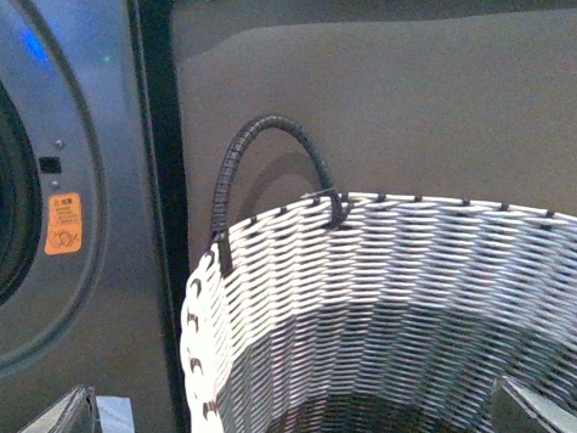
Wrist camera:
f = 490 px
The fingertips will meet the dark handle at [295, 125] after a gripper-frame move of three centimetres right, zero centimetres up and twenty-four centimetres forward.
Seen from the wrist camera, the woven basket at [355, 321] is offset from the fingertips by nine centimetres right.
Measured along the approach axis, the fingertips are short of the woven basket by twenty-seven centimetres.
